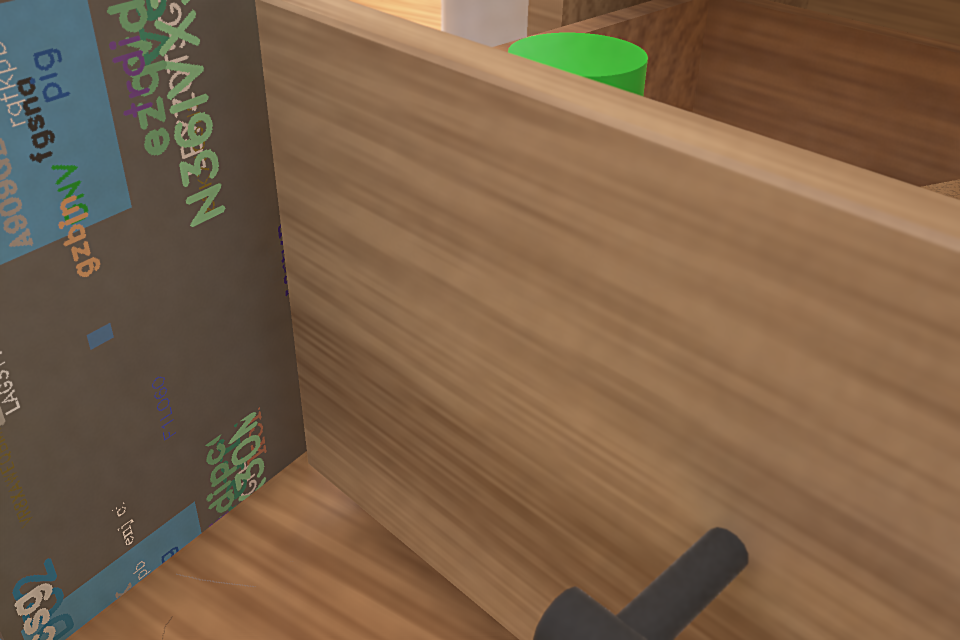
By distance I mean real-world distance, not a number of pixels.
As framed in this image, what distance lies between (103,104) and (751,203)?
130 mm

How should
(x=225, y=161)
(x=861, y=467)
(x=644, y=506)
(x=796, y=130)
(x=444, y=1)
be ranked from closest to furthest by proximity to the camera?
(x=861, y=467) → (x=644, y=506) → (x=225, y=161) → (x=796, y=130) → (x=444, y=1)

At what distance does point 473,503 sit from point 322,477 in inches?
3.39

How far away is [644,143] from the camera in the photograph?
0.129m

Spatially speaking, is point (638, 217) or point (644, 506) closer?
point (638, 217)

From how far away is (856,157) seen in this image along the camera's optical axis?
0.888 feet

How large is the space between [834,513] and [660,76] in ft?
0.604

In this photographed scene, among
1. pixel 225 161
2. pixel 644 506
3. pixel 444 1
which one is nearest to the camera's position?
pixel 644 506

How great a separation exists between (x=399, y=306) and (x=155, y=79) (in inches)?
2.73

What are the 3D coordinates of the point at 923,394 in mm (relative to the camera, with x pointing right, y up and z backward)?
(55, -9, -113)

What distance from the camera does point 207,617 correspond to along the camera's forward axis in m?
0.230

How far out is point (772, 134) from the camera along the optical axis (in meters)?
0.287

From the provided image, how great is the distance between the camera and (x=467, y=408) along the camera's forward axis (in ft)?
0.614

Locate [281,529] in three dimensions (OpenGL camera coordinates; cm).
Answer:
(-5.5, -5.8, -25.5)

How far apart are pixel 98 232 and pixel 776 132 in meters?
0.200

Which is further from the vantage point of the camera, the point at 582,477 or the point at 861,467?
the point at 582,477

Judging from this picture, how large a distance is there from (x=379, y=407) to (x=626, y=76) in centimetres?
9.2

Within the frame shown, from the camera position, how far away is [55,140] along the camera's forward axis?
0.177 metres

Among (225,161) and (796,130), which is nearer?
(225,161)

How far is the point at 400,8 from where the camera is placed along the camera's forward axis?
692 mm

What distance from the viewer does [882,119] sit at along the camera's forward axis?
261 mm

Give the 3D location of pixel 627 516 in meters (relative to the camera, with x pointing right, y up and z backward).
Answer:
(0.026, -0.035, -0.164)

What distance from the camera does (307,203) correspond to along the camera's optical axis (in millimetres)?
202
